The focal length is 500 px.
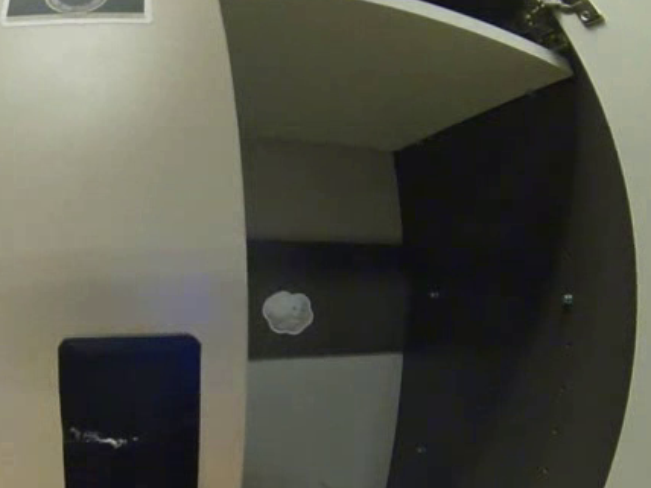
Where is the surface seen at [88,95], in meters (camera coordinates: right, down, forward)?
(-0.064, -0.053, 0.127)

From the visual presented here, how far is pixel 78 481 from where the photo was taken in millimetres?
80

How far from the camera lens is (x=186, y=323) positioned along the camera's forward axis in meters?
0.129

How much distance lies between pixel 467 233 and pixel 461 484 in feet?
0.773

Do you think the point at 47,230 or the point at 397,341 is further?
the point at 397,341

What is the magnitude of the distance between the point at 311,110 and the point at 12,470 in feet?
1.143

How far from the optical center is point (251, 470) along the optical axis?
1.395 ft

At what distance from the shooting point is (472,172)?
1.336ft

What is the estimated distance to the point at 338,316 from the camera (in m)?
0.478

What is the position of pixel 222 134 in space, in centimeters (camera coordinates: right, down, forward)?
(-2.8, -3.7, 14.1)

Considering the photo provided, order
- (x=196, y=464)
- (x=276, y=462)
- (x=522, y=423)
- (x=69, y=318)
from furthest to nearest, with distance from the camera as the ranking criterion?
(x=276, y=462)
(x=522, y=423)
(x=69, y=318)
(x=196, y=464)

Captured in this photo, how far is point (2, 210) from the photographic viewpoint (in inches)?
4.41

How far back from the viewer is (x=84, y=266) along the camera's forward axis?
0.392 feet

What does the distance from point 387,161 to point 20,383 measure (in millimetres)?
465

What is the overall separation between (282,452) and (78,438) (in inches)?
15.91

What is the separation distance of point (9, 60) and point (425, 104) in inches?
12.24

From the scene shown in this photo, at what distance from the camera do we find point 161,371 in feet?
0.297

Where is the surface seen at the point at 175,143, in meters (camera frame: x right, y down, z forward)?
(-0.041, -0.034, 0.135)

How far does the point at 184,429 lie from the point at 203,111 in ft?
0.336

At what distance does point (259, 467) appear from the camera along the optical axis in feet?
1.407

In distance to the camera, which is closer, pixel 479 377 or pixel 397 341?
pixel 479 377

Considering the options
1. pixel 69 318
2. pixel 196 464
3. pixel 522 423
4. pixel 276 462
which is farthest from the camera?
pixel 276 462
